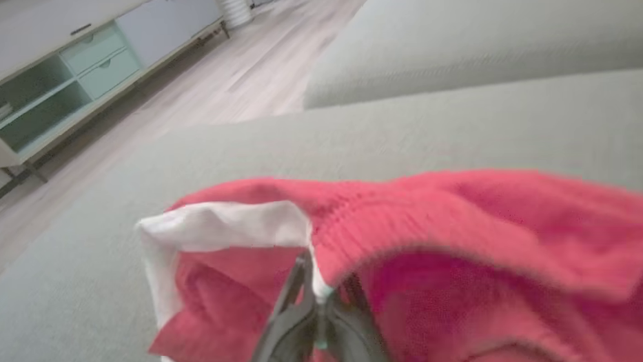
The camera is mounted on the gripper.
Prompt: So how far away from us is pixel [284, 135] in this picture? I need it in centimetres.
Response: approximately 39 cm

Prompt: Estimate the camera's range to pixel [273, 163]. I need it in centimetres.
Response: approximately 34 cm

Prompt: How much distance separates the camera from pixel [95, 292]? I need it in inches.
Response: approximately 11 in

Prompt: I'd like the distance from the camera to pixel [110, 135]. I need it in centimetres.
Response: approximately 206 cm

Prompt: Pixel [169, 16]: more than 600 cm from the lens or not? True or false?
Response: false

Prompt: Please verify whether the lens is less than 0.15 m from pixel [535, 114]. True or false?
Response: false

